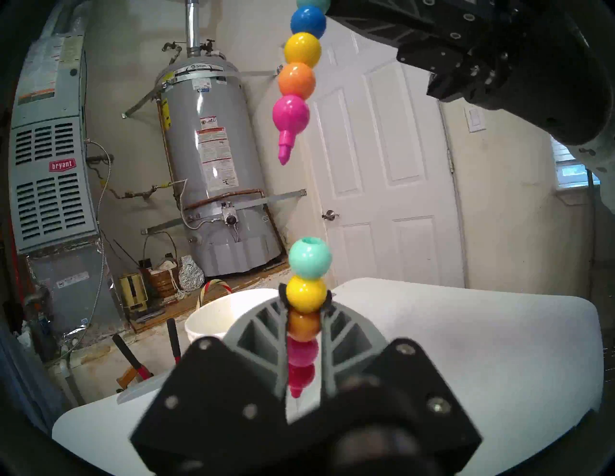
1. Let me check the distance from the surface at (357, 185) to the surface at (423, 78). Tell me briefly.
I get 0.62 m.
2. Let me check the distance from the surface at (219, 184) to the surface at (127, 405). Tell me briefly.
I get 1.31 m.
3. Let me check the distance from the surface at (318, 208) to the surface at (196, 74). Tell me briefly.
I get 1.16 m.
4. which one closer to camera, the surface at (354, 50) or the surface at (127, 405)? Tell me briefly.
The nearer one is the surface at (127, 405).
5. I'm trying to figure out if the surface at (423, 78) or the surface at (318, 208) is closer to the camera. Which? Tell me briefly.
The surface at (423, 78) is closer to the camera.
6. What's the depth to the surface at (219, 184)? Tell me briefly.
Its depth is about 1.40 m.
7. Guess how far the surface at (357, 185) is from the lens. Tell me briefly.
About 1.35 m from the camera.
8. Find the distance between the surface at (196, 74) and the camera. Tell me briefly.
The surface at (196, 74) sits about 1.31 m away.
